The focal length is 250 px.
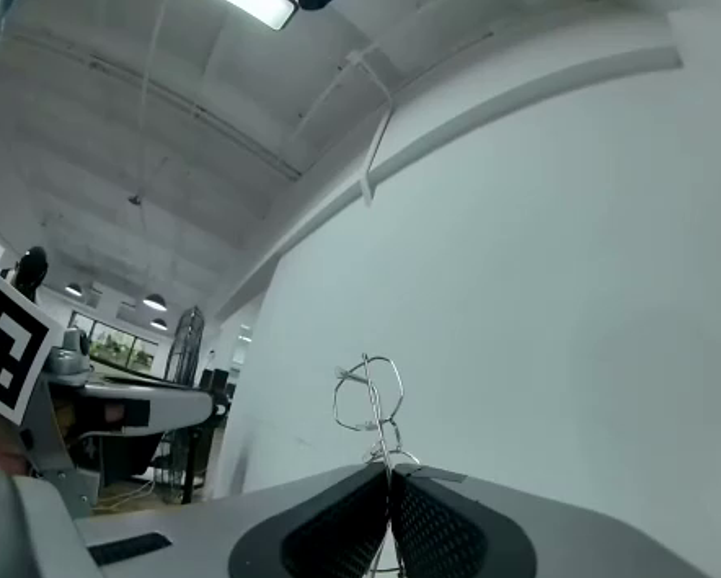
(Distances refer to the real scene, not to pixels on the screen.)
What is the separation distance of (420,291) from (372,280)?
20.5 cm

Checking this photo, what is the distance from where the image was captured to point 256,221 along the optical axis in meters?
3.675

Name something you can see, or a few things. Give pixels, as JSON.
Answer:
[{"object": "glasses", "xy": [366, 395]}]

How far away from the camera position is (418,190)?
81.8 cm

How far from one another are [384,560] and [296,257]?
1483 millimetres

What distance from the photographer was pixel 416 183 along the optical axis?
2.783ft

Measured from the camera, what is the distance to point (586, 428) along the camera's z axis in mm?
204

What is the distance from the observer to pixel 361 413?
0.514m

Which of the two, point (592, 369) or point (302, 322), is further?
point (302, 322)

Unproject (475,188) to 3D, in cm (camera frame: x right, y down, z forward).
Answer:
(29.3, -27.5, 60.5)

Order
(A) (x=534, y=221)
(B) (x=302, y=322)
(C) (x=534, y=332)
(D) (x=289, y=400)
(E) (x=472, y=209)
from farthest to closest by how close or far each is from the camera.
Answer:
(B) (x=302, y=322) > (D) (x=289, y=400) > (E) (x=472, y=209) > (A) (x=534, y=221) > (C) (x=534, y=332)

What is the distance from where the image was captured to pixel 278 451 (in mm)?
707

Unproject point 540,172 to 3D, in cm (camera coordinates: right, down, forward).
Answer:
(39.7, -28.6, 47.0)

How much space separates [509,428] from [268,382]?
0.985 meters

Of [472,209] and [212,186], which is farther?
[212,186]

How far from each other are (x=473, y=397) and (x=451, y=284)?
246 millimetres

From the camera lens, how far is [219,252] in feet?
14.733

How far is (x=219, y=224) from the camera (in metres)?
3.863
